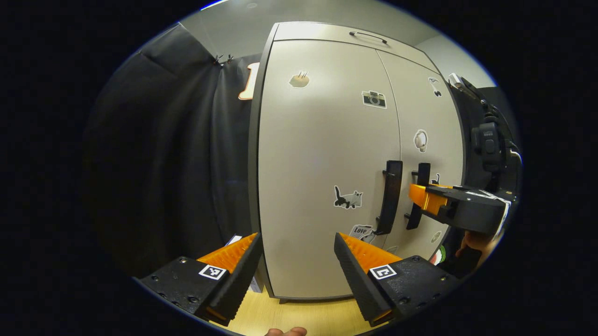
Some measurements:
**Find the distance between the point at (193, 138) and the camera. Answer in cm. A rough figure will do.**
55

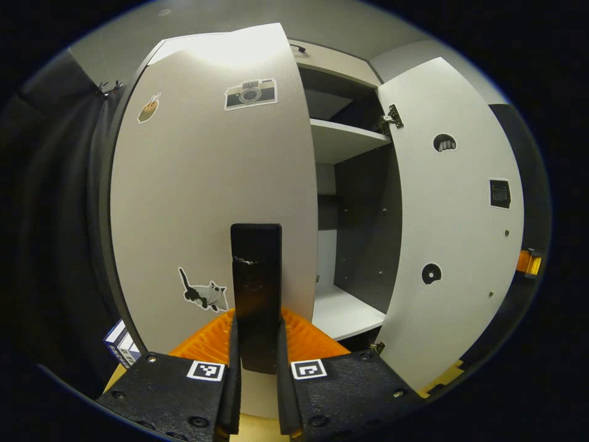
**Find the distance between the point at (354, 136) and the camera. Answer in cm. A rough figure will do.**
36

